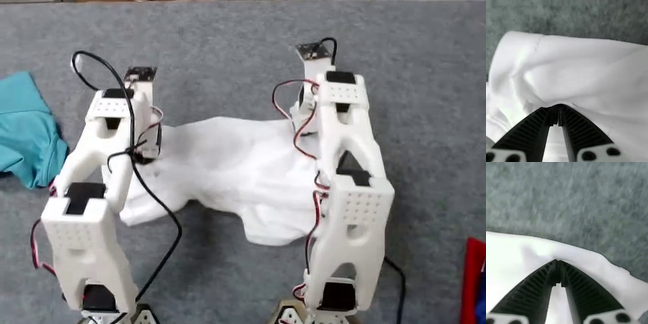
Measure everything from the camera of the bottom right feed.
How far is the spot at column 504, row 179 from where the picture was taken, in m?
The depth is 0.11 meters.

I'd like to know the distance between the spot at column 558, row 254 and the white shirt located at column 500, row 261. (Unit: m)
Around 0.04 meters, point to point.

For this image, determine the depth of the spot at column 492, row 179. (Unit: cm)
It's roughly 11 centimeters from the lens.

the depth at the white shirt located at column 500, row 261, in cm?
The camera is 13 centimeters from the white shirt located at column 500, row 261.

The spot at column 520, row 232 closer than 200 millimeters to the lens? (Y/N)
Y.

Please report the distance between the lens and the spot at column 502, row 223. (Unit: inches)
Somewhere near 5 inches.

